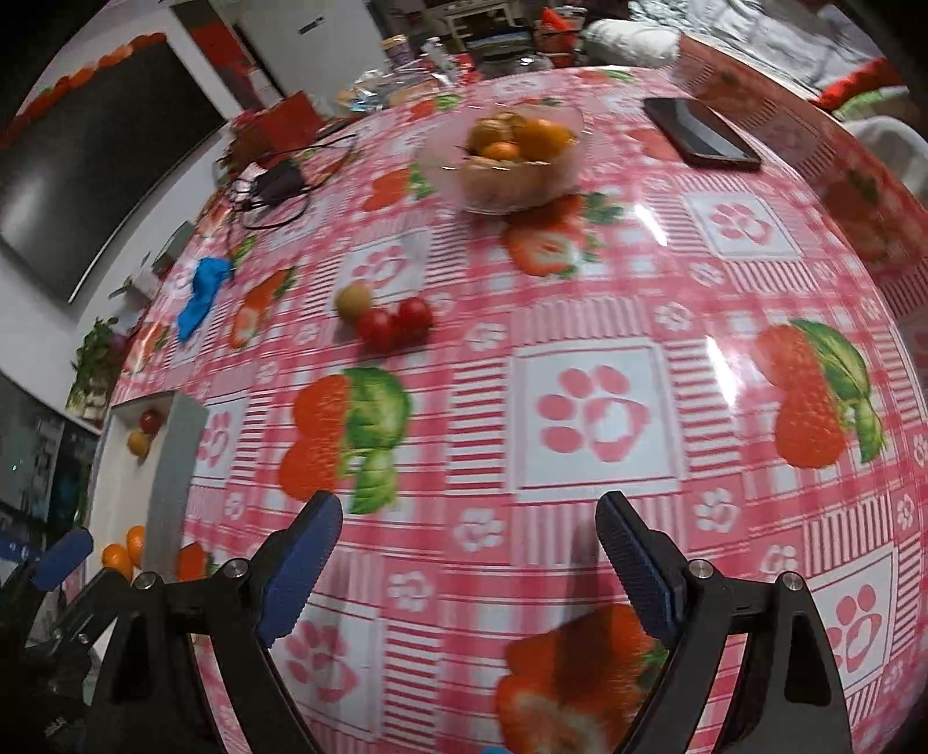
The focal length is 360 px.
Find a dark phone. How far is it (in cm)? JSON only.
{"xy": [703, 140], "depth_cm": 19.6}
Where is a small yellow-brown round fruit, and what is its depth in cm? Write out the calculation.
Position in the image: (352, 299)
Endpoints: (340, 318), (365, 285)
Size in pixels = sqrt((365 - 340)**2 + (318 - 285)**2) = 41 px
Actual size ~ 2.4 cm
Depth = focal length * actual size / size in pixels = 360 * 2.4 / 41 = 21.1 cm
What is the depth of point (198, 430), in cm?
22.2
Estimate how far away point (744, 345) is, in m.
0.13
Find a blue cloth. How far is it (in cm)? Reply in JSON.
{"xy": [210, 273], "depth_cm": 31.7}
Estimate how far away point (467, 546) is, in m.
0.14
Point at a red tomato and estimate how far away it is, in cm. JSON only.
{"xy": [375, 328], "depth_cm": 18.4}
